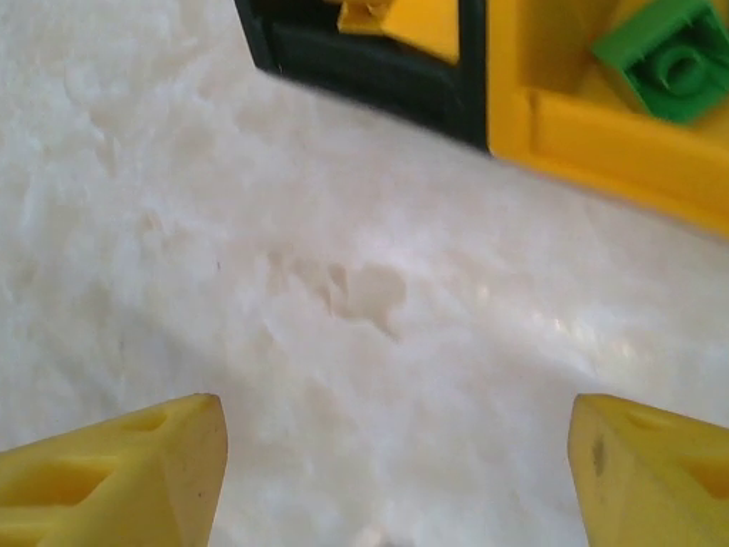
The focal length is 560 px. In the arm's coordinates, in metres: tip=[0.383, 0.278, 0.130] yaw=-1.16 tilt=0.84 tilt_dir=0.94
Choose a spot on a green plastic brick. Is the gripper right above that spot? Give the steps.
Green plastic brick: at (674, 61)
Going straight down, the gripper lands at: (564, 384)
Gap right in the image ≈ 0.047 m
Gap up in the image ≈ 0.098 m
Image right, in the arm's axes = (cos(yaw), sin(yaw)) = (cos(-1.16), sin(-1.16)) = (0.399, -0.917)
Image up, in the arm's axes = (-sin(yaw), cos(yaw)) = (0.917, 0.399)
Move = gap right × image right + gap up × image up = 0.047 × (0.399, -0.917) + 0.098 × (0.917, 0.399) = (0.109, -0.004) m
Target = tip + move = (0.383, 0.278) + (0.109, -0.004) = (0.492, 0.274) m
Distance to move = √(0.109² + (-0.004)²) = 0.109 m
Lined up (within 0.02 m)? 0.109 ≥ 0.02, so no
